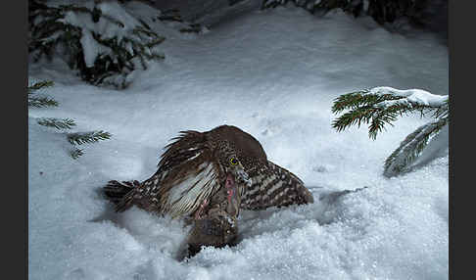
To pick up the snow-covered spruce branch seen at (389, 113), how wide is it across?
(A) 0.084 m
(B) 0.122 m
B
